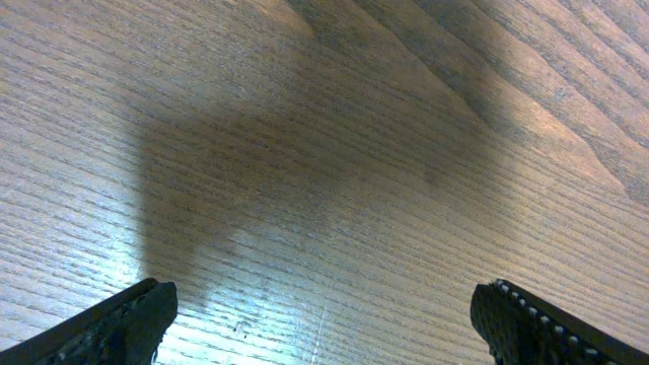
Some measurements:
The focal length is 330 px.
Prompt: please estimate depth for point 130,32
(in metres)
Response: About 0.106 m

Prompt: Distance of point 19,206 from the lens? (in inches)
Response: About 4.2 in

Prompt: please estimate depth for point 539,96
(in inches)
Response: About 5.5 in

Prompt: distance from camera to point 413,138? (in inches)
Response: About 5.1 in

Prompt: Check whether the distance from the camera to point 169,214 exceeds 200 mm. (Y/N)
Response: N

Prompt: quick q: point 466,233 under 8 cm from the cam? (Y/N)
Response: N

